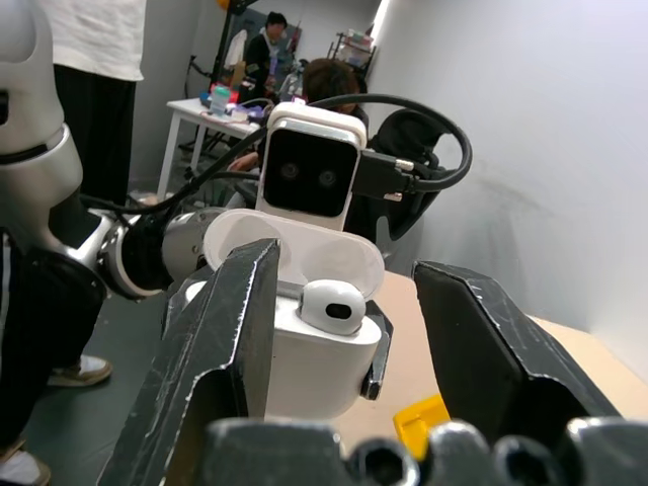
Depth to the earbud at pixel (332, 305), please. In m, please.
About 0.110 m from the camera.
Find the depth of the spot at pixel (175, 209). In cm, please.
28.9 cm from the camera.
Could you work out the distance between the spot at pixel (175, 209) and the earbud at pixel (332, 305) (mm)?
That's roughly 213 mm.
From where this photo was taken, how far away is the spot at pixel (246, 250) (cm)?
It's 8.5 cm away.
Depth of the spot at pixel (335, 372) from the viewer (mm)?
It's roughly 112 mm from the lens.
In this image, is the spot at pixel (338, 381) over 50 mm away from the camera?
Yes.
